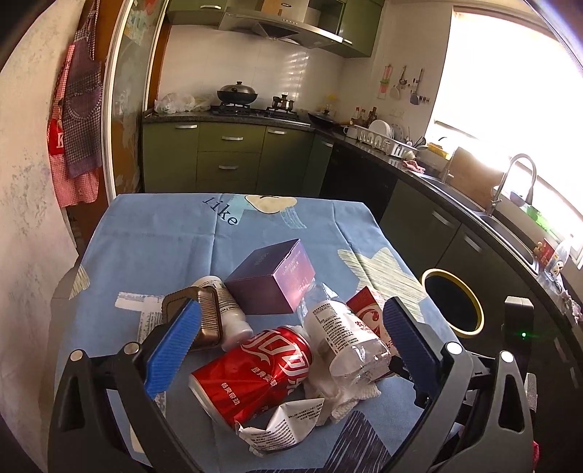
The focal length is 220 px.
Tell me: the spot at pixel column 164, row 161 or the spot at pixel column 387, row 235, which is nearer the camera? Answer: The spot at pixel column 387, row 235 is closest.
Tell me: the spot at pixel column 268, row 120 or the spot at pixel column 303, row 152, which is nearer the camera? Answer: The spot at pixel column 268, row 120 is closest.
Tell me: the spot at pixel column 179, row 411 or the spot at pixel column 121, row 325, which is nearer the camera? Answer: The spot at pixel column 179, row 411 is closest.
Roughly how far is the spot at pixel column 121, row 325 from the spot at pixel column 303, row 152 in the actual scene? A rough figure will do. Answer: About 170 cm apart.
